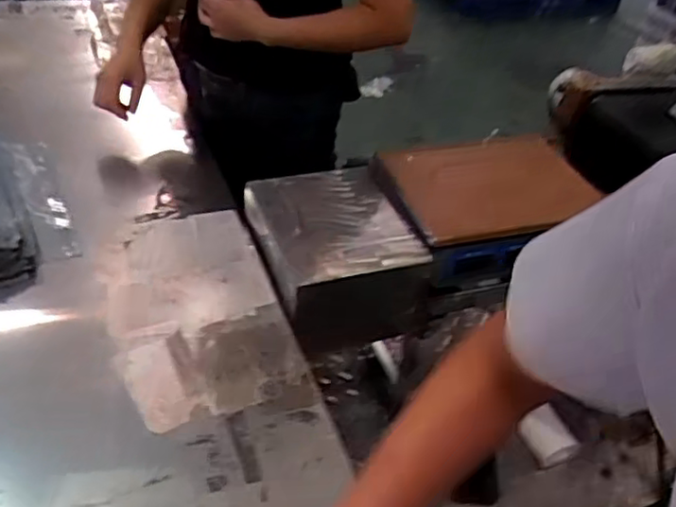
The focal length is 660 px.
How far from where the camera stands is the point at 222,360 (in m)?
0.828

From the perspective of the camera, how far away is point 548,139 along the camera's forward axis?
1.268 meters

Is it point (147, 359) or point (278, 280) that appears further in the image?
point (278, 280)

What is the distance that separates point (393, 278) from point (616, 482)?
54.3cm

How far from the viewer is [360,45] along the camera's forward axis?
117.0 cm

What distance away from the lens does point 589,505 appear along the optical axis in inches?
42.07

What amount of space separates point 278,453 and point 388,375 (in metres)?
0.549

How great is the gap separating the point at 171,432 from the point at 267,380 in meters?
0.128

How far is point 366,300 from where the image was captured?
0.917m

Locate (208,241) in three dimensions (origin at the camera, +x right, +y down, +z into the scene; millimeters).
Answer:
(-195, -18, 996)

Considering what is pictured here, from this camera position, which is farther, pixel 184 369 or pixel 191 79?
pixel 191 79

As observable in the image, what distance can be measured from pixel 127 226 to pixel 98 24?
86.9 centimetres

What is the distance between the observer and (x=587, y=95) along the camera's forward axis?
49.62 inches

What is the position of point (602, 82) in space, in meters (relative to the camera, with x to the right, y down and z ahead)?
(0.504, -0.325, 1.257)

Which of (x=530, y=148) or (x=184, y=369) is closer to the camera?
(x=184, y=369)

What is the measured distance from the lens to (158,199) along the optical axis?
3.522ft

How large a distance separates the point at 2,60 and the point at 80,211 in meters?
0.899

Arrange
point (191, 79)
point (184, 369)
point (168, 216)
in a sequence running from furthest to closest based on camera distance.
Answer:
point (191, 79) → point (168, 216) → point (184, 369)

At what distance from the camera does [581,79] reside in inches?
50.45

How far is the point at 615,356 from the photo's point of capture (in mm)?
460

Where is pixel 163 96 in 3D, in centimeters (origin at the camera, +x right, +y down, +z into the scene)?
(-35.4, -31.8, 133.5)

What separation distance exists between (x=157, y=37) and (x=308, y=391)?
1.064 meters

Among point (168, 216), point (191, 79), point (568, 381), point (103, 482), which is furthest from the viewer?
point (191, 79)
